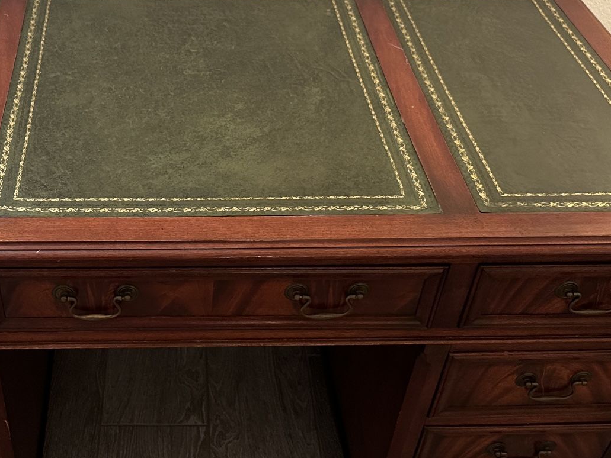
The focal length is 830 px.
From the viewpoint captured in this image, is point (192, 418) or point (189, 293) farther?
point (192, 418)

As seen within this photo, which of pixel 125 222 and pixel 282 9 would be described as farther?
pixel 282 9

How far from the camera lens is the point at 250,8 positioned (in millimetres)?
1430

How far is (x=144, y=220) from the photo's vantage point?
998mm

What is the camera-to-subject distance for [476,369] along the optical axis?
3.98ft

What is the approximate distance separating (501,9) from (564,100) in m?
0.28

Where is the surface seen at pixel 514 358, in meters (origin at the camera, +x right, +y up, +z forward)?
(0.29, -0.18, 1.20)

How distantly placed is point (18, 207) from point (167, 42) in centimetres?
45

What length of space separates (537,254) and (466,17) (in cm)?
57

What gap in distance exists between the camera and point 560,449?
1.37m

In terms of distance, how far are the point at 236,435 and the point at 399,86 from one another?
2.77 feet

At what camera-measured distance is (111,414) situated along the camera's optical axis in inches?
68.8

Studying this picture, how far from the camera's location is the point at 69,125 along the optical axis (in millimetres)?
1126

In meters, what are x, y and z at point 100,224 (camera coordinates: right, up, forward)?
(-0.25, 0.01, 0.98)

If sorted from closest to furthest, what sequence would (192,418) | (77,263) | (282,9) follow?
(77,263) < (282,9) < (192,418)

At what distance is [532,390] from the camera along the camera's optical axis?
1.25 meters

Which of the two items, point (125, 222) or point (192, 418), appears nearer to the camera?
point (125, 222)

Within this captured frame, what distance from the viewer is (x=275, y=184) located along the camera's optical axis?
1077 mm

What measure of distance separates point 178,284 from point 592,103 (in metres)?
0.69

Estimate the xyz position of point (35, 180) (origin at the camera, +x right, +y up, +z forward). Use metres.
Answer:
(-0.34, 0.06, 1.03)

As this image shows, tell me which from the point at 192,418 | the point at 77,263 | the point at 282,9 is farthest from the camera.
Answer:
the point at 192,418

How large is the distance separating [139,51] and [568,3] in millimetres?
769

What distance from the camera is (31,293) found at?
39.7 inches
